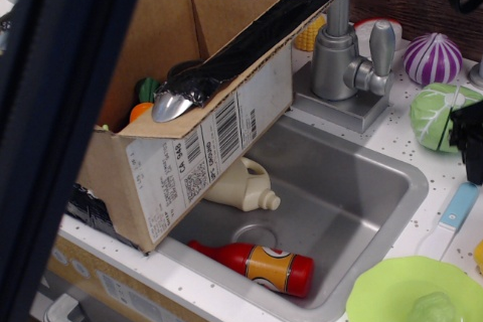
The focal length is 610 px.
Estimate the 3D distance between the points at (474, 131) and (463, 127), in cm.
1.6
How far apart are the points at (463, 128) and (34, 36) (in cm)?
37.2
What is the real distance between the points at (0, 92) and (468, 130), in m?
0.359
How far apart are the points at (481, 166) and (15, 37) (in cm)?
37.8
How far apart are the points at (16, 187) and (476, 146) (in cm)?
35.7
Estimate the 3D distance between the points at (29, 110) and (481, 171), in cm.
38.1
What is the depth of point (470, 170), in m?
0.473
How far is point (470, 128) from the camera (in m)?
0.454
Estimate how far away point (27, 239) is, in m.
0.164
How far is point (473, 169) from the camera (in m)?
0.471
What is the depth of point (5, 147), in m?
0.148
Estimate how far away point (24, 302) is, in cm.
17.4
